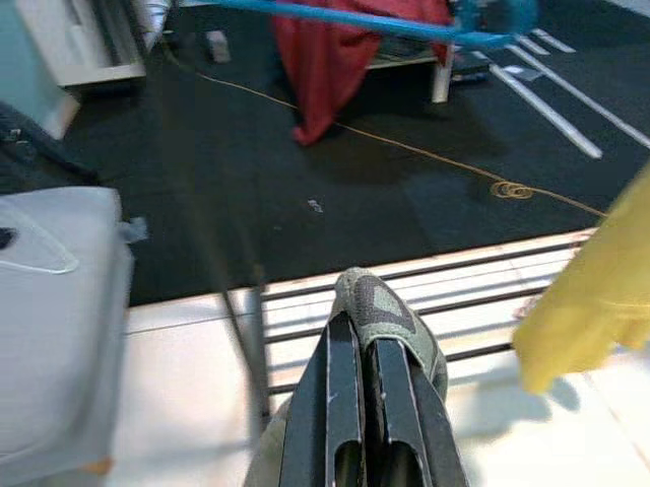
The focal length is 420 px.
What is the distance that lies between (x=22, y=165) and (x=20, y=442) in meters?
0.923

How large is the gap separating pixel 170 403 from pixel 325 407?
92.4 cm

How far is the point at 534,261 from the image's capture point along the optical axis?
3.591ft

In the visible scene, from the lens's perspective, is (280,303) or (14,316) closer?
(14,316)

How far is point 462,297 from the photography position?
102.5 centimetres

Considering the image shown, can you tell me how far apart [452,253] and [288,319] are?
1.561 ft

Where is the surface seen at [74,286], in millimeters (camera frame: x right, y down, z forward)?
(-411, 69, 675)

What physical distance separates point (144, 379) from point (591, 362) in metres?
0.870

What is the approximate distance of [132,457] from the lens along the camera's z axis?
80.7cm

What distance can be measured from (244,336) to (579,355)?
0.500 meters

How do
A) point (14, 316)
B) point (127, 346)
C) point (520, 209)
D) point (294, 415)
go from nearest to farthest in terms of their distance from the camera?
point (294, 415), point (14, 316), point (127, 346), point (520, 209)

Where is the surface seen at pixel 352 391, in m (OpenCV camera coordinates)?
(0.005, 0.027, 0.075)

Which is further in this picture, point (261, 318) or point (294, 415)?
point (261, 318)

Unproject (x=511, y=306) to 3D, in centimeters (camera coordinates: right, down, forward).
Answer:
(45.5, 15.3, 100.4)

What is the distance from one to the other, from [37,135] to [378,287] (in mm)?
1392

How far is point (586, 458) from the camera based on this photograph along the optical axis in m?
0.773

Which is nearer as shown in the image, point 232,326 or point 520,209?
point 232,326

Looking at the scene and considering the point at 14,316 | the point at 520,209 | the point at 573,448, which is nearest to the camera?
the point at 14,316

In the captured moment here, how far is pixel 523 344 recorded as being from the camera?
69.5 cm

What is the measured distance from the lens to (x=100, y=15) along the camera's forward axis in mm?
254

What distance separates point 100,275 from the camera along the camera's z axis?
72.6 centimetres

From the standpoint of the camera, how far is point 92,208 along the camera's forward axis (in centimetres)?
83.2

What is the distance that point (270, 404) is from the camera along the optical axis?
742 millimetres
